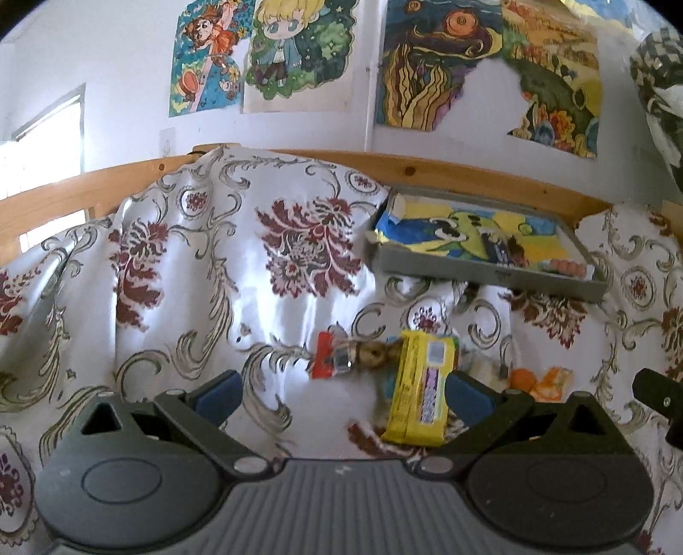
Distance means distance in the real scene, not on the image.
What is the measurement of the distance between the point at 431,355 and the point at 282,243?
22.4 cm

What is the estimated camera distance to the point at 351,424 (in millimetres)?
246

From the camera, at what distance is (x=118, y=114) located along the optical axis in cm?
67.8

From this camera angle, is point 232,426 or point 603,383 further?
point 603,383

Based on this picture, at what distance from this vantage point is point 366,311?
39.5 centimetres

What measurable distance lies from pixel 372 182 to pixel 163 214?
14.00 inches

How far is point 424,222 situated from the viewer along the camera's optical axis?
0.533 meters

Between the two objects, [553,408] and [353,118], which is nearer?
[553,408]

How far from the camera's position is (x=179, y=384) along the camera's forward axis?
0.235m

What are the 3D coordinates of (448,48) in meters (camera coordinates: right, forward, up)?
(0.220, 0.488, 0.525)

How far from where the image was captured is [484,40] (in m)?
0.460

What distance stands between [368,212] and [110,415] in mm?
446

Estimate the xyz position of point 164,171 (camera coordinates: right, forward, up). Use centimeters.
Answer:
(-34.0, 49.4, 23.6)

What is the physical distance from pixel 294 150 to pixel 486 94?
0.428 metres

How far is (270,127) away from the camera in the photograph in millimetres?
639

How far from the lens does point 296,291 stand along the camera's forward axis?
35.6 centimetres

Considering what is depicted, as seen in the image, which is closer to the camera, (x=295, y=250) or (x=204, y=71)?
(x=295, y=250)

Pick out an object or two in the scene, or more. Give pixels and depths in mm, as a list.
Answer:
- grey tray (483, 273): 381 mm
- yellow packet (423, 391): 262 mm
